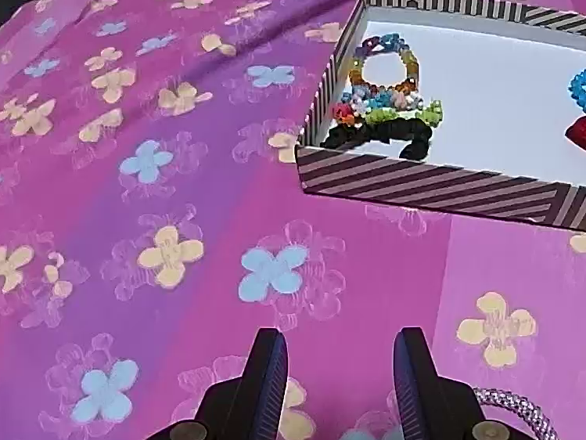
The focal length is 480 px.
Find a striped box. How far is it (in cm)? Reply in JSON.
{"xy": [326, 171], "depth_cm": 27.5}
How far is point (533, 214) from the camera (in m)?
0.263
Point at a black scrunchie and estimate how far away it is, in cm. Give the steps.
Position in the image: (404, 129)
Opposite edges: (332, 128), (429, 141)
Span in the image = √((429 - 332)² + (141 - 128)²) = 98 px
Actual span ≈ 6.3 cm
Distance from the camera = focal length · actual span / span in the image = 480 · 6.3 / 98 = 30.9 cm
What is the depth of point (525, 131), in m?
0.324
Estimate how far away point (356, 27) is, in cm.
38.1
